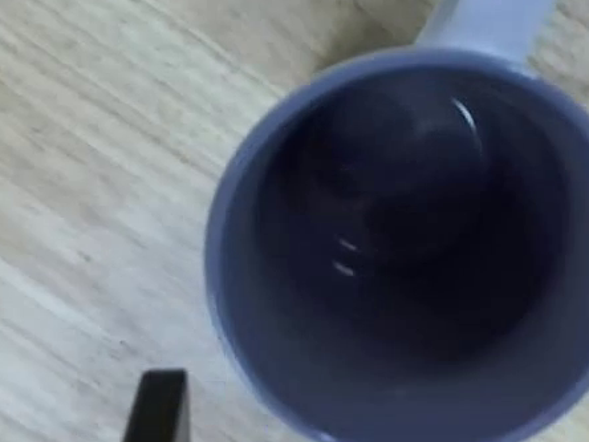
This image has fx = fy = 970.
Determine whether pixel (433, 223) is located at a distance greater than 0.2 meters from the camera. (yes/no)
yes
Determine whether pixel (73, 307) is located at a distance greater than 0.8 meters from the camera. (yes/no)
no
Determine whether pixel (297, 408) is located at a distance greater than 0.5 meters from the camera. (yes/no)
no
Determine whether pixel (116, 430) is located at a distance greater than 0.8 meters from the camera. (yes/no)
no
